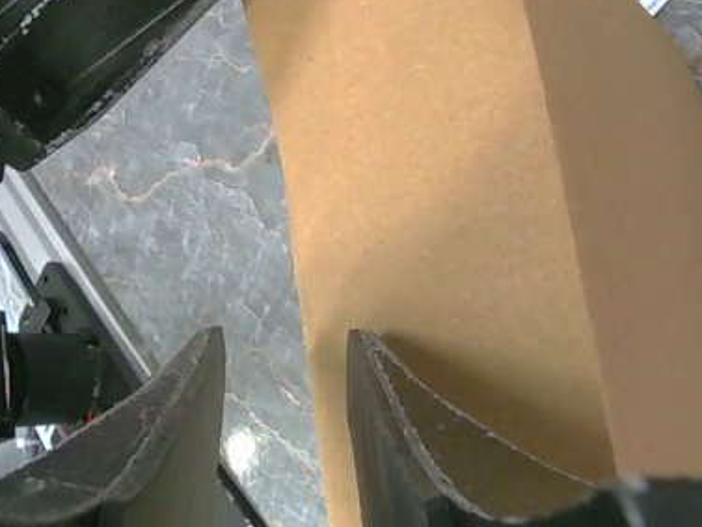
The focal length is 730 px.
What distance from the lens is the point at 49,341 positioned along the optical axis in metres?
0.47

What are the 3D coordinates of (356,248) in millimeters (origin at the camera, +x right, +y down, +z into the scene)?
(1, -3, 146)

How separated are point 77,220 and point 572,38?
465mm

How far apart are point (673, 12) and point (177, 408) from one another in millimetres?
278

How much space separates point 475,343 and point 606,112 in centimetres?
6.7

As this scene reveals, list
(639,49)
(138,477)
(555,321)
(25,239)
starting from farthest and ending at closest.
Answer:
(25,239) > (639,49) > (555,321) > (138,477)

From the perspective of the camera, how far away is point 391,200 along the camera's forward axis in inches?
5.66

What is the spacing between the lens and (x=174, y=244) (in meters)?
0.47

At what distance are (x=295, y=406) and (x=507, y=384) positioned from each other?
0.28 m

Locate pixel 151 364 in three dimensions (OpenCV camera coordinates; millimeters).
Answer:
(-133, 67, 477)

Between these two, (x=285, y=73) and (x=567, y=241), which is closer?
(x=567, y=241)

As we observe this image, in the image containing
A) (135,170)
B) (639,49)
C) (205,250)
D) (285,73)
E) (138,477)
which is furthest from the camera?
(135,170)

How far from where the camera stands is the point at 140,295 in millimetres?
490

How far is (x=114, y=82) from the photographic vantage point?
153 millimetres

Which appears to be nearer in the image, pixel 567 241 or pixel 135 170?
pixel 567 241

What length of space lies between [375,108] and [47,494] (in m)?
0.10

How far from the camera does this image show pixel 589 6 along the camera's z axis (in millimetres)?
179

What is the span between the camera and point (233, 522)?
41.4cm

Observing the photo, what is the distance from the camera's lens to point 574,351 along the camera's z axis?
5.08 inches

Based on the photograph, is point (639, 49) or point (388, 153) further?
point (639, 49)

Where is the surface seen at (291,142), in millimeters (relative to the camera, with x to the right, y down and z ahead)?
(-13, -26, 154)

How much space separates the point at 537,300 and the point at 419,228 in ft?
0.08

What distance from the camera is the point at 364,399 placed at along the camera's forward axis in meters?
0.12
